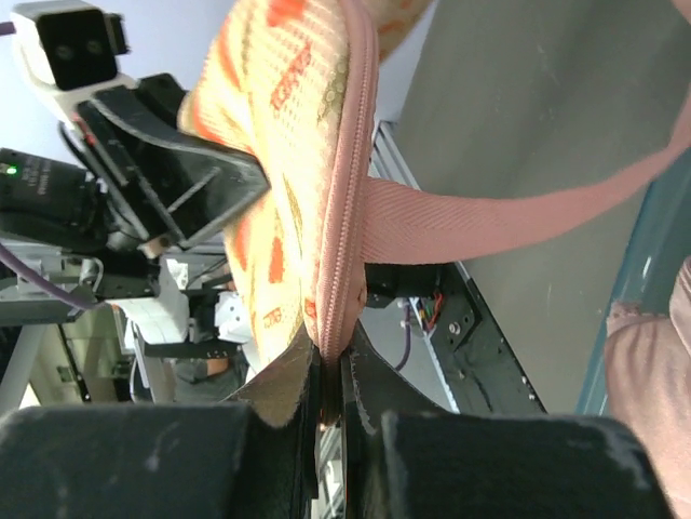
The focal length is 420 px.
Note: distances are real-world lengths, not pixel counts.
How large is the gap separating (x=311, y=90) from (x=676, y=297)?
0.499 ft

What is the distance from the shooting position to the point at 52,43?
0.769 feet

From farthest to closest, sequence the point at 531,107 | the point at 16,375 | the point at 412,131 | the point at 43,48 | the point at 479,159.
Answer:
the point at 16,375, the point at 412,131, the point at 479,159, the point at 531,107, the point at 43,48

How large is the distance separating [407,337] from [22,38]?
1.687 ft

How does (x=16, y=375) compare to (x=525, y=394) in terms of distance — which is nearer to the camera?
(x=525, y=394)

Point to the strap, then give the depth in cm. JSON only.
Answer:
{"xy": [497, 222], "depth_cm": 12.3}

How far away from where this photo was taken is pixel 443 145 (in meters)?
0.53

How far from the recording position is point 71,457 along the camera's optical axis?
0.03 metres

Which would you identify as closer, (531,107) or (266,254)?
(266,254)

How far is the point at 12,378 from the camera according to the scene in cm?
325.0

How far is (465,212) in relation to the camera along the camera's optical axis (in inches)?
4.71

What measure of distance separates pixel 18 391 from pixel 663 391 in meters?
4.20

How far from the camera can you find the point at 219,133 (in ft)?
0.67

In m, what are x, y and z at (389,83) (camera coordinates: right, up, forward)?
(0.068, 0.276, 0.650)

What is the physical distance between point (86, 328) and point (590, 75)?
4.24 meters

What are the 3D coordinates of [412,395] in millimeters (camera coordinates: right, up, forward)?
(13, -25, 80)

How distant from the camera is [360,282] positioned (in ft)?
0.34

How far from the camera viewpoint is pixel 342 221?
3.75 inches
